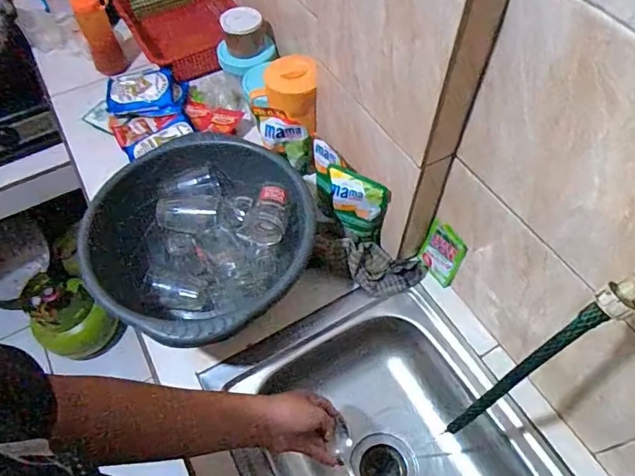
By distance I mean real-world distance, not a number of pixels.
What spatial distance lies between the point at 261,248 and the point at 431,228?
0.945ft

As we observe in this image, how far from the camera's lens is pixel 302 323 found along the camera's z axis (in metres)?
0.793

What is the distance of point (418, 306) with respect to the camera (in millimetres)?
817

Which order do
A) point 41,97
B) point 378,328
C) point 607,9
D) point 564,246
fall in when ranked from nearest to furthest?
1. point 607,9
2. point 564,246
3. point 378,328
4. point 41,97

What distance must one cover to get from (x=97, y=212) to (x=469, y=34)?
606 millimetres

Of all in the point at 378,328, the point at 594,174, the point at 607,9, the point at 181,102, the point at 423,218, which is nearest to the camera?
the point at 607,9

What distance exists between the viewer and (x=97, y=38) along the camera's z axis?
1.167m

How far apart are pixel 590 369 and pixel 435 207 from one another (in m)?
0.311

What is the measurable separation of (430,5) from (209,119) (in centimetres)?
63.9

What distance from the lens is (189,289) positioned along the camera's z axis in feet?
2.566

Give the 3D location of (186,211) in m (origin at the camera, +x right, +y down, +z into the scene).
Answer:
(-0.210, -0.042, 0.739)

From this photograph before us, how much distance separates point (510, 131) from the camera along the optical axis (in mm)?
551

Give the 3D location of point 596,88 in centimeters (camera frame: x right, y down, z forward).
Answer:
(25.6, -13.8, 43.2)

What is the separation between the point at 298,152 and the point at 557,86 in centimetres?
52.0

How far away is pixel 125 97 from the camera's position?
1.045 m

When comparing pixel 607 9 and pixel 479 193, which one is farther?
pixel 479 193

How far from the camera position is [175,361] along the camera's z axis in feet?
2.394

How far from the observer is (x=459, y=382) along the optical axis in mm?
789

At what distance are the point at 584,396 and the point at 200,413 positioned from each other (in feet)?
1.662

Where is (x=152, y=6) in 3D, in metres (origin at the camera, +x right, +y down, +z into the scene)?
(-0.466, -0.652, 1.305)

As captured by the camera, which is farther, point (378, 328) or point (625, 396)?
point (378, 328)

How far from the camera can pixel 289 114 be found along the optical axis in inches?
33.89

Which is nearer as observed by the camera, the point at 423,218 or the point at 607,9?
the point at 607,9
